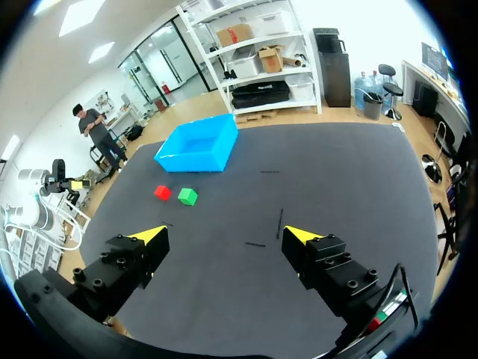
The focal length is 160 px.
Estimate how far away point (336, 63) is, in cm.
107.7
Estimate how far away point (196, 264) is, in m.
0.263
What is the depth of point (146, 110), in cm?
408.5
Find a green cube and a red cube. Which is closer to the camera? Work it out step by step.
Green cube: at (187, 196), depth: about 35.0 cm
Red cube: at (162, 192), depth: about 40.3 cm
Comparison: 35.0 < 40.3
Answer: green cube
